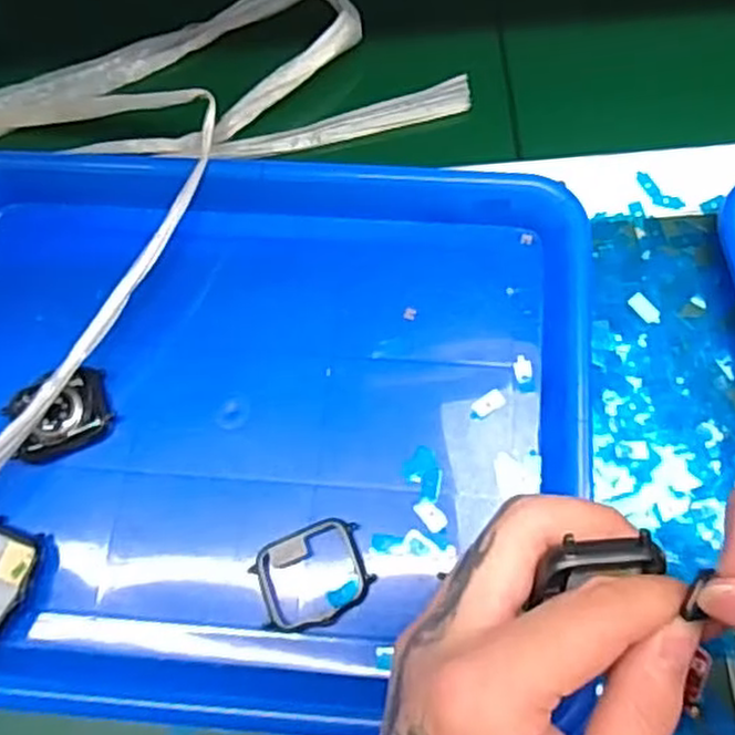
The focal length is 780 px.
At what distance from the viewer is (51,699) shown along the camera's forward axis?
33.8 centimetres

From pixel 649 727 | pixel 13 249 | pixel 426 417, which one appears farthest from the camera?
pixel 13 249

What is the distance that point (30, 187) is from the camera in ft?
1.377

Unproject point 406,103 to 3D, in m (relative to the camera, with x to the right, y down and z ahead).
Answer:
(0.023, -0.153, 0.427)

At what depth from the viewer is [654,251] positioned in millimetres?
389

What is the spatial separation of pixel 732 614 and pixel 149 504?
25.9 centimetres

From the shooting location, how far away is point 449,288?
390mm

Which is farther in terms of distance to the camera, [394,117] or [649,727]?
[394,117]

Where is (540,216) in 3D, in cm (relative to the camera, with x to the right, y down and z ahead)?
(8.8, -7.8, 37.6)

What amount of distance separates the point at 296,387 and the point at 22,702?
16.2cm

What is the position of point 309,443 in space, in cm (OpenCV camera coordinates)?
(-2.5, 3.2, 37.6)

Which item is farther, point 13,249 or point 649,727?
point 13,249

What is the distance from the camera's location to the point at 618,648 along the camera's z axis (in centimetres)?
21.0

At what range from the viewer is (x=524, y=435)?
0.367 m

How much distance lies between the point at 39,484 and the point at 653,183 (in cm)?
34.0

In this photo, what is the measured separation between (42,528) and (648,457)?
27.7 centimetres

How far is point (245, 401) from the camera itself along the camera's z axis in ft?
1.264

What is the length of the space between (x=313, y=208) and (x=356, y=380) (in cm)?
9.1

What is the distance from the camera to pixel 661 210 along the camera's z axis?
39.4 cm

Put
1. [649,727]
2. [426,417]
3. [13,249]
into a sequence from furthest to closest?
[13,249], [426,417], [649,727]

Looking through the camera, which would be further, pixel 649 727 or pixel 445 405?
pixel 445 405

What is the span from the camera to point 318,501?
367 millimetres

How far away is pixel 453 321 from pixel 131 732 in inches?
8.84
